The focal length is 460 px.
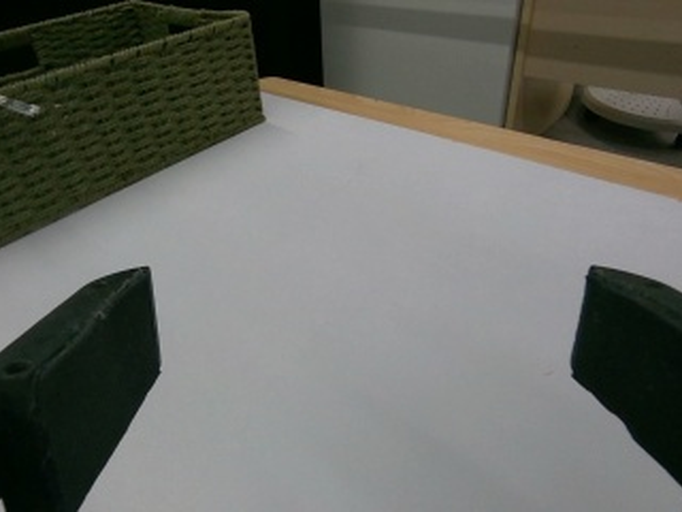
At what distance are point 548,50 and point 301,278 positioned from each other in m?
1.338

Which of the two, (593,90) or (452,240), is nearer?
(452,240)

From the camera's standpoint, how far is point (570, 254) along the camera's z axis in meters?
0.332

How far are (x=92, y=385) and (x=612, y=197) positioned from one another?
41.2 cm

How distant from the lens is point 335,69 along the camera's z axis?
1.787 meters

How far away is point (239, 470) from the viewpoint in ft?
0.738

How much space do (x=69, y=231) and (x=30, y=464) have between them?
40.4 cm

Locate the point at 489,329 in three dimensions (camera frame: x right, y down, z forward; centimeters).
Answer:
(9.0, 4.5, 28.5)

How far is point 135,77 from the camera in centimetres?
42.4

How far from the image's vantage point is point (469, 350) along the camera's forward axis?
0.897 feet

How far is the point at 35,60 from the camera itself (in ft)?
1.916

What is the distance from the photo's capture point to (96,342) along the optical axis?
0.071m

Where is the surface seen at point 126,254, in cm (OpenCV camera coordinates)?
(-17.4, -0.1, 36.9)

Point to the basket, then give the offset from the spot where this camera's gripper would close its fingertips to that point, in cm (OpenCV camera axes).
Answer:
(86, 105), offset (-23.1, -14.0, 28.8)

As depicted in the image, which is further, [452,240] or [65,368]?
[452,240]

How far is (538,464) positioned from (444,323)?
0.095m

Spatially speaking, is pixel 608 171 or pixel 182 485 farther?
pixel 608 171

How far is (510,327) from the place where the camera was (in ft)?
0.934
